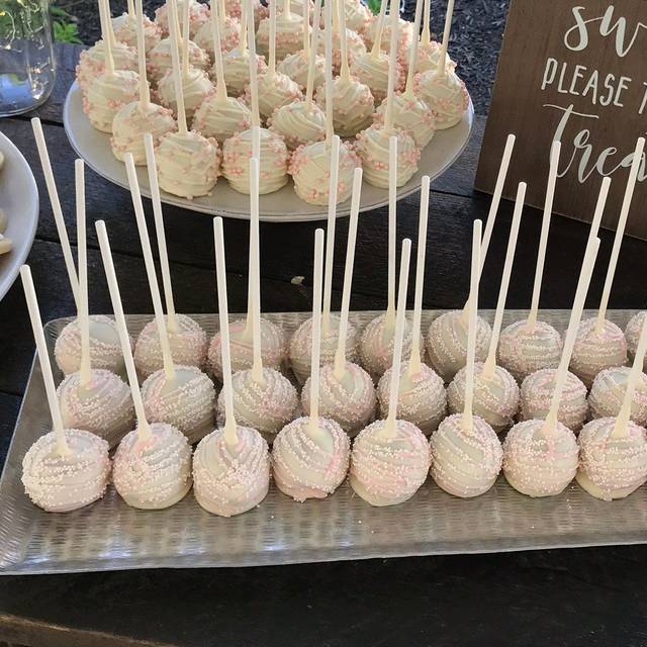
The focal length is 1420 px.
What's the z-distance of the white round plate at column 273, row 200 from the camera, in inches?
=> Approximately 35.4 inches.
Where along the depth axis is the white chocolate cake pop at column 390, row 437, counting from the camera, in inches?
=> Approximately 30.2 inches.
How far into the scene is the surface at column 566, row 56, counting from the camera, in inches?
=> Approximately 37.5 inches.
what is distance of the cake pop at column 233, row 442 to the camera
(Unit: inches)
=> Approximately 29.5 inches.
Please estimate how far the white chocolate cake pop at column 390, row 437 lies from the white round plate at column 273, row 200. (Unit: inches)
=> Approximately 8.2 inches.
